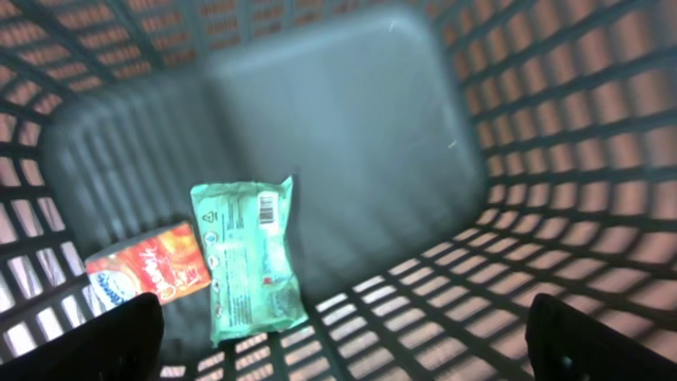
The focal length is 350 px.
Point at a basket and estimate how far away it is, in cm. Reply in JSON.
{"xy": [555, 223], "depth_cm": 26.5}
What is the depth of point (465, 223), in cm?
34.5
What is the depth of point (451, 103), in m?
0.34
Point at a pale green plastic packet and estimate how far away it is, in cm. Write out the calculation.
Pixel: (240, 207)
Endpoints: (241, 182), (261, 331)
Span in pixels = √((261 − 241)² + (331 − 182)²) = 150 px
Actual span ≈ 12.4 cm
Depth = focal length × actual span / span in pixels = 350 × 12.4 / 150 = 28.9 cm
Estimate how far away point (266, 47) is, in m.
0.30
